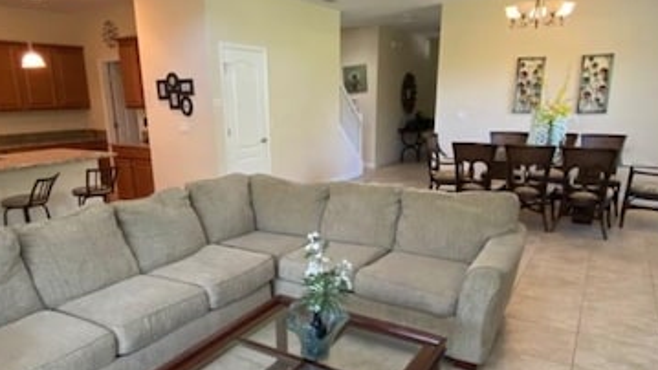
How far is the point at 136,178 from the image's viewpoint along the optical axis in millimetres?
6675

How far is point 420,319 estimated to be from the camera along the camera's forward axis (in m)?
2.70

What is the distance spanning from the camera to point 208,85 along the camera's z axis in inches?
210

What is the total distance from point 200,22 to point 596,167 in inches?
168

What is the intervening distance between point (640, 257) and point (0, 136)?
7.88 meters

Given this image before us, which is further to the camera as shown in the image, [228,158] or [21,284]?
[228,158]

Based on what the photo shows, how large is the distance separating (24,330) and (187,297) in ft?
2.49

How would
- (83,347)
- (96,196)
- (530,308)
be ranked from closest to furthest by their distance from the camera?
(83,347), (530,308), (96,196)

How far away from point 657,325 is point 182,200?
10.6ft

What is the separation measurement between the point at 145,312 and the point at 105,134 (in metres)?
6.12

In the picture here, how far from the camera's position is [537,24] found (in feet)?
22.4

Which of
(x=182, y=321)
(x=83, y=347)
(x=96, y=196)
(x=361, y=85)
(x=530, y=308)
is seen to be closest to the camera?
(x=83, y=347)

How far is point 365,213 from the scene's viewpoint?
135 inches

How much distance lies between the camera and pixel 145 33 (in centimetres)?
572

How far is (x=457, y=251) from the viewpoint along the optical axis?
3101 millimetres

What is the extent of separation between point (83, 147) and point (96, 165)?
2.38 metres

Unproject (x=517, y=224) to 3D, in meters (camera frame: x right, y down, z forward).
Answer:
(1.20, 0.26, 3.17)

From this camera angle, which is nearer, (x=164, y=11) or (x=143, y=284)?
(x=143, y=284)

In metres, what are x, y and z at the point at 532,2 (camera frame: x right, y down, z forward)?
(2.69, -2.40, 6.88)

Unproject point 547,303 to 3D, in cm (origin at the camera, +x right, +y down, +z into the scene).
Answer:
(153, 85, 348)

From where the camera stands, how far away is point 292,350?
2.32m

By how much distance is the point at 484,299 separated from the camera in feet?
8.13

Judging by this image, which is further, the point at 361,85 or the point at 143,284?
the point at 361,85
